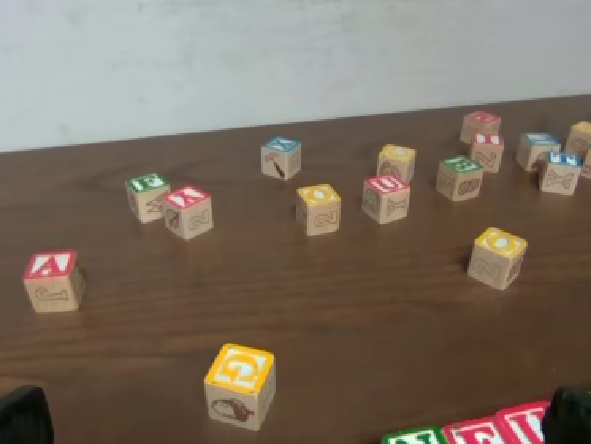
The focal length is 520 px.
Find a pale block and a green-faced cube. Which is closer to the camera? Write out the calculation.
Pale block: at (53, 278), depth ≈ 33.9 cm
Green-faced cube: at (148, 187), depth ≈ 44.1 cm
Compare the depths: 33.9 < 44.1
Closer to the camera: pale block
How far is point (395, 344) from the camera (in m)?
0.33
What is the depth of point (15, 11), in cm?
50.4
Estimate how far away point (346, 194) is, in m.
0.49
